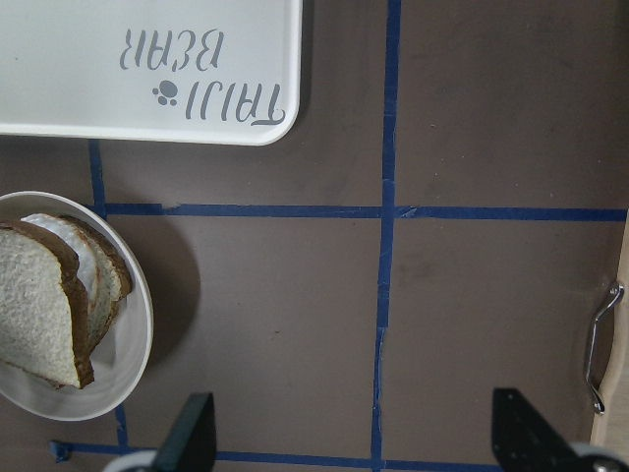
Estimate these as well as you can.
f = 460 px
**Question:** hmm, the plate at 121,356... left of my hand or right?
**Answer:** left

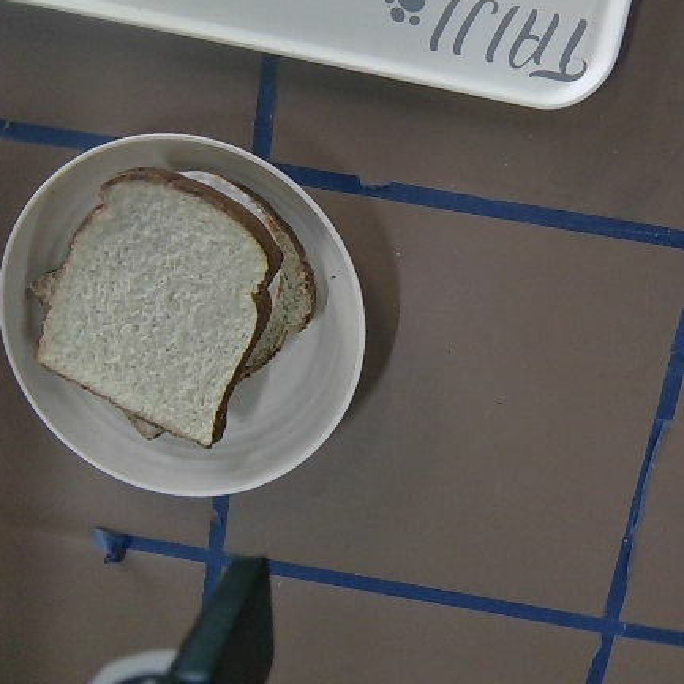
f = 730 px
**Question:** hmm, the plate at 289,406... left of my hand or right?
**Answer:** left

